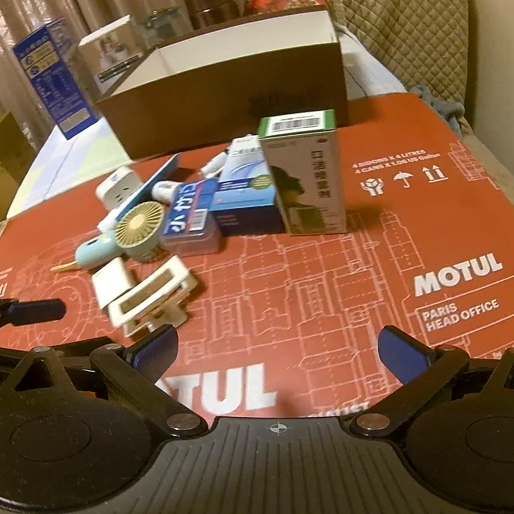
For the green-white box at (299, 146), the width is 5.3 cm.
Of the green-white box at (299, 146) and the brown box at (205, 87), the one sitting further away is the brown box.
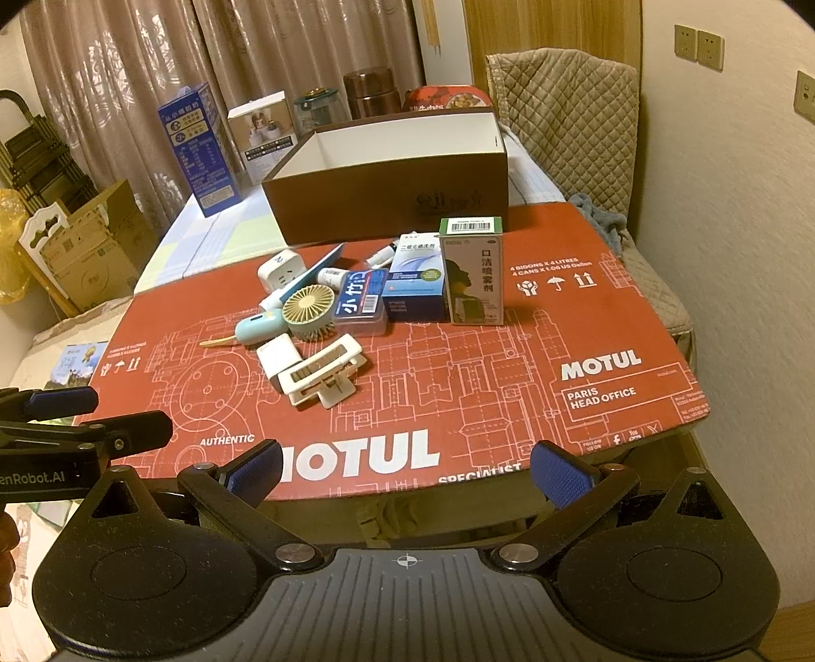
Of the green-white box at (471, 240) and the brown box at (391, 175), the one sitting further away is the brown box.
